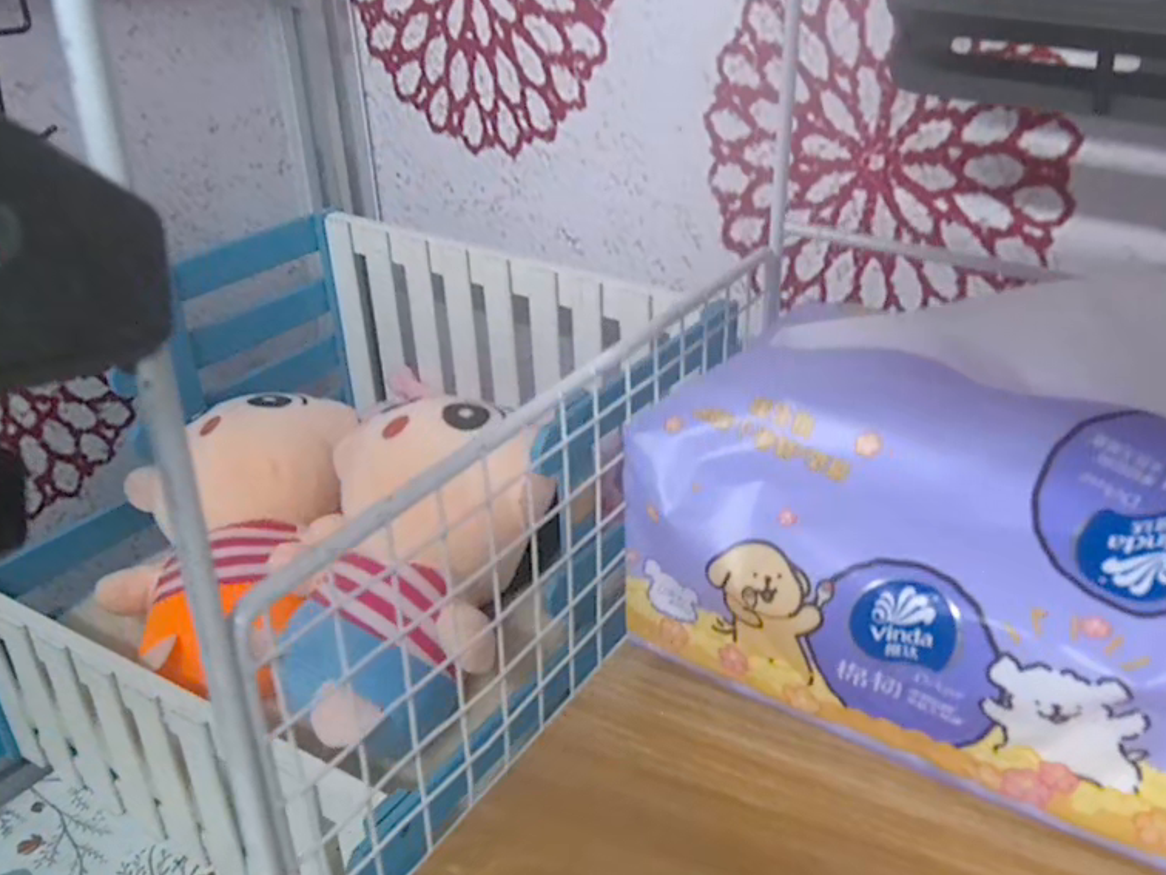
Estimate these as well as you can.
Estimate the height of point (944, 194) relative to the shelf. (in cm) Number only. 1.8
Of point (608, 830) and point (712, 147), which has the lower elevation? point (608, 830)
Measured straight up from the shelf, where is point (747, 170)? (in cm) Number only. 1.6
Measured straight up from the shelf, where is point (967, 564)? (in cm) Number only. 5.0
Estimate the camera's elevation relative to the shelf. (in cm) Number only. 15.5
